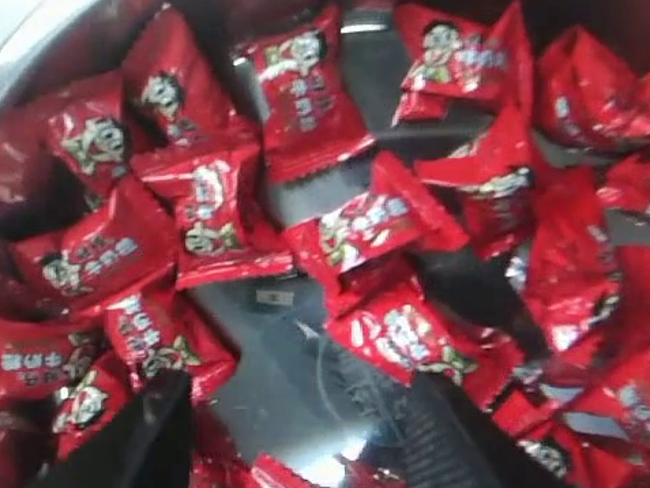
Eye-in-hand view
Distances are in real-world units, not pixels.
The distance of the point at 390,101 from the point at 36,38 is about 0.084 meters.
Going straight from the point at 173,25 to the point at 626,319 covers 0.125 meters.
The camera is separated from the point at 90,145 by 0.160 meters.
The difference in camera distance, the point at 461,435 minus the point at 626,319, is -0.066 meters.
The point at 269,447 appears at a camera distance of 0.186 meters.
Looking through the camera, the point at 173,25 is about 0.154 meters away.
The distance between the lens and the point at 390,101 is 0.171 meters.
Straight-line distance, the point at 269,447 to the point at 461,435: 0.103 meters.
